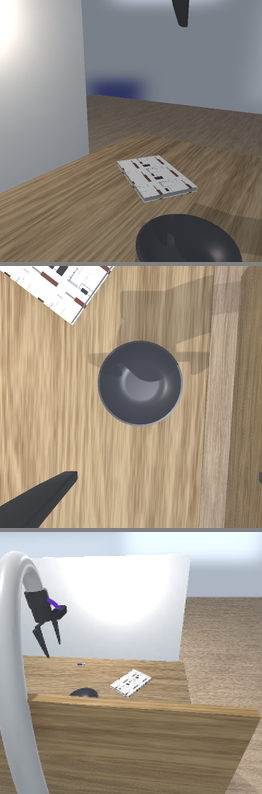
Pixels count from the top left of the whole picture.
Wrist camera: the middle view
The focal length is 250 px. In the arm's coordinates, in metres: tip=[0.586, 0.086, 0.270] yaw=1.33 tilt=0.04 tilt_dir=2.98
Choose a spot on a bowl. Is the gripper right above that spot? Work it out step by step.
Bowl: pixel (139, 383)
Spot straight below the gripper: (167, 411)
Offset right in the image ≈ -0.045 m
Offset up in the image ≈ 0.046 m
Image right, in the arm's axes = (cos(yaw), sin(yaw)) = (cos(1.33), sin(1.33)) = (0.238, 0.971)
Image up, in the arm's axes = (-sin(yaw), cos(yaw)) = (-0.971, 0.238)
Move = offset right · image right + offset up · image up = -0.045 · (0.238, 0.971) + 0.046 · (-0.971, 0.238) = (-0.055, -0.033) m
Goal = tip + move = (0.586, 0.086) + (-0.055, -0.033) = (0.531, 0.053) m
Distance to move = √((-0.055)² + (-0.033)²) = 0.064 m
Lined up (within 0.02 m)? 0.064 ≥ 0.02, so no
